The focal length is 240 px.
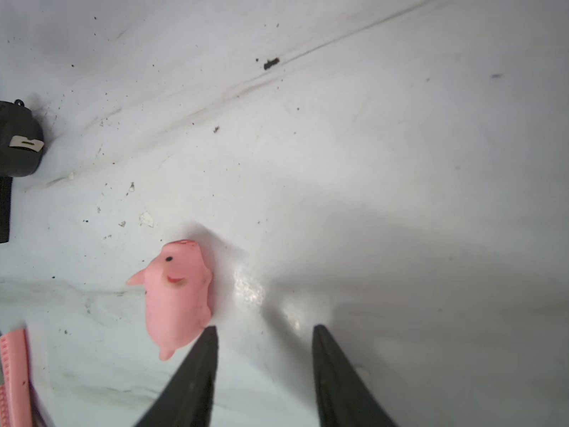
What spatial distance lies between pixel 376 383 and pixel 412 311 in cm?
3.1

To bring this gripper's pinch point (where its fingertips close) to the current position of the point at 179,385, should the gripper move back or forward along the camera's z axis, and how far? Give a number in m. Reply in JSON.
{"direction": "back", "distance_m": 0.031}

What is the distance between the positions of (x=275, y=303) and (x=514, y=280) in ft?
0.279

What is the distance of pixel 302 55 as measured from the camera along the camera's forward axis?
108 mm

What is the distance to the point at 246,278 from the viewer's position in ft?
0.390

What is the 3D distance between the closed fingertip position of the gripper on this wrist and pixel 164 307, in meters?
0.045

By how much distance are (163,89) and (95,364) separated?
0.597 feet

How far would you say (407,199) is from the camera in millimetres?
94

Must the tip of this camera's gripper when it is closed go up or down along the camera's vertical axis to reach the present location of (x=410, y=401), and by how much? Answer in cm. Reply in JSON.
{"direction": "down", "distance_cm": 1.9}

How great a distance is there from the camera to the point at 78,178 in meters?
0.171

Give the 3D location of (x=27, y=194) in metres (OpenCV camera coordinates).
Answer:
(-0.241, -0.016, 0.201)

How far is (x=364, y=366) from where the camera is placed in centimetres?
10.1

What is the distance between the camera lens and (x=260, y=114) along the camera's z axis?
11.5cm

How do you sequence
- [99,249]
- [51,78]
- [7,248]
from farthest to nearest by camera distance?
[7,248] > [51,78] > [99,249]

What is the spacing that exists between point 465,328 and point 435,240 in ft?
0.094

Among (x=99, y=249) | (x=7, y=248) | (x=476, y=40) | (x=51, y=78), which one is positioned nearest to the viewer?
(x=476, y=40)

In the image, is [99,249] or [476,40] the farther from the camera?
[99,249]

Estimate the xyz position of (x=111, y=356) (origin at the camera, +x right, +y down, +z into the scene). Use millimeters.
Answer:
(-116, 90, 155)

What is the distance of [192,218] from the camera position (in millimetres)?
129

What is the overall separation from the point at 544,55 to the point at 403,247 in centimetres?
7.1

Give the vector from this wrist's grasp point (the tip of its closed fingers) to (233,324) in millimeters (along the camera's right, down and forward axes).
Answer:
(-17, 7, 26)

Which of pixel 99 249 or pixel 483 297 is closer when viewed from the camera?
pixel 483 297

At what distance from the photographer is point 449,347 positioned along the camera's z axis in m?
0.091

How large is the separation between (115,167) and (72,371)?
0.149 meters

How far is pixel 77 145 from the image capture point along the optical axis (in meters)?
0.171

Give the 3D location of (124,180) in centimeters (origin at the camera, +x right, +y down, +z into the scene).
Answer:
(-10.8, -2.1, 15.0)

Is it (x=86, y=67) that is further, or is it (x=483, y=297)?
(x=86, y=67)
